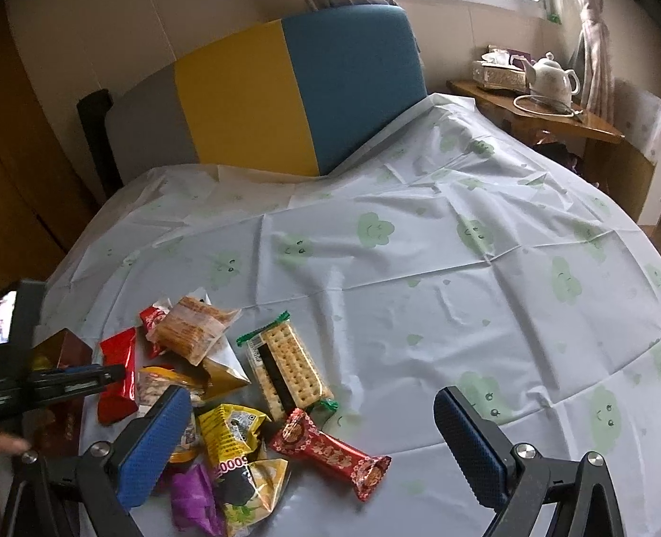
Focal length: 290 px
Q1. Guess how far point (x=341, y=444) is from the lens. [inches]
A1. 6.8 in, roughly.

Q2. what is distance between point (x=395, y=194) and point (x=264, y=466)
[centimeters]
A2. It comes to 36.4 cm.

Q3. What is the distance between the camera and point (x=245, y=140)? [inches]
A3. Approximately 32.7 in.

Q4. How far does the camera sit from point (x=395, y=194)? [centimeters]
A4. It's roughly 39.8 cm from the lens.

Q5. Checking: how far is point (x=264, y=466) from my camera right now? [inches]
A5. That's 6.5 in.

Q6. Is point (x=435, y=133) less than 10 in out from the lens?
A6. Nope.

